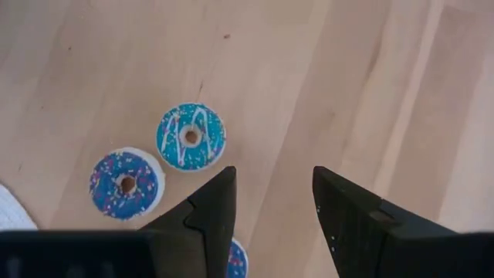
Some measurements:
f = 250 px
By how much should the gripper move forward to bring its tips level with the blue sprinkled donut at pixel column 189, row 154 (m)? 0.064 metres
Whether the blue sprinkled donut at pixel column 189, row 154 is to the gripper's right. Nope
